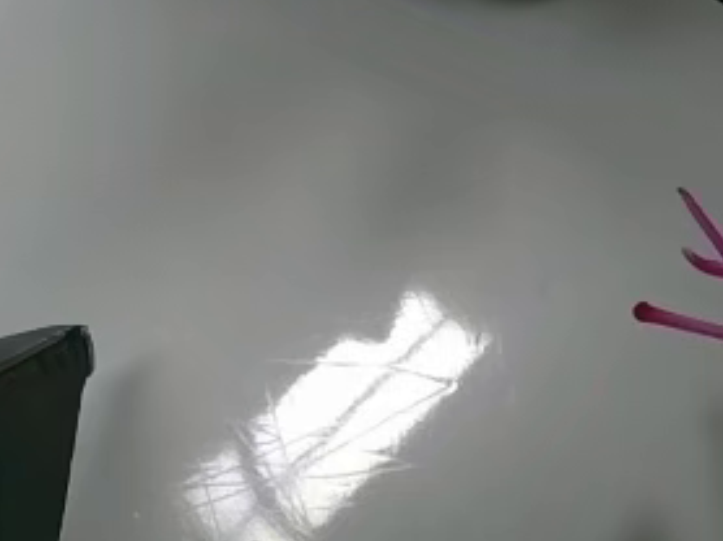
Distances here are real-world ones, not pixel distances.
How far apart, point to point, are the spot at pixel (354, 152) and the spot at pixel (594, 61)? 4 centimeters
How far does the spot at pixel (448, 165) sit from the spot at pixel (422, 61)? 2 centimeters
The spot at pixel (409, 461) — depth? 12 centimeters
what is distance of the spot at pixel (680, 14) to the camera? 17 centimeters
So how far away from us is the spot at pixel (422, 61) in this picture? 16 centimeters
